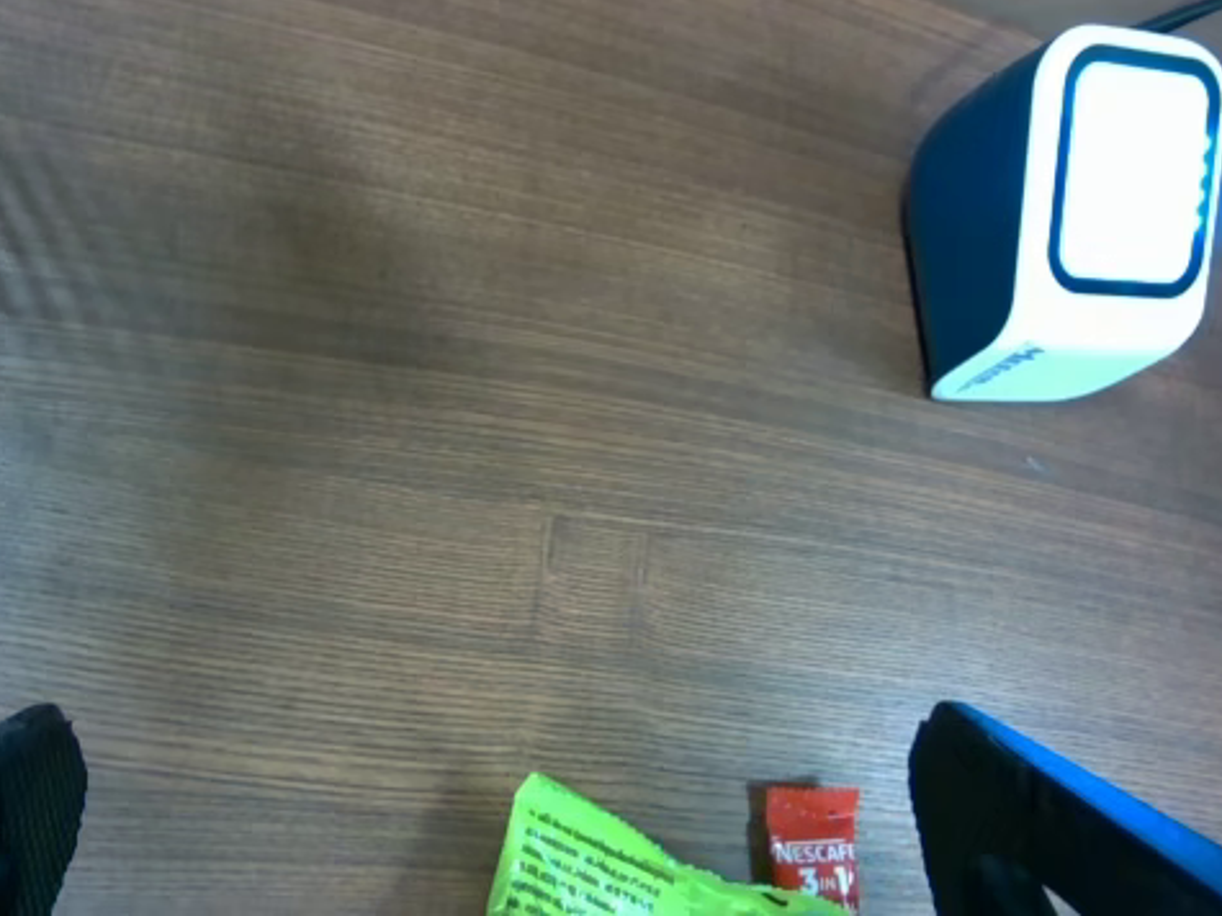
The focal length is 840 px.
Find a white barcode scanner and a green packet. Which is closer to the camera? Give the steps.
White barcode scanner: at (1061, 191), depth ≈ 29.1 cm
Green packet: at (582, 865), depth ≈ 24.6 cm
Depths: 24.6 < 29.1
Closer to the camera: green packet
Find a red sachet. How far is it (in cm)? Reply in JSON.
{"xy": [811, 811], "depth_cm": 29.0}
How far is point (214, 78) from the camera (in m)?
0.302
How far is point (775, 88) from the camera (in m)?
0.366
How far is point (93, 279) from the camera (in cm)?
27.5
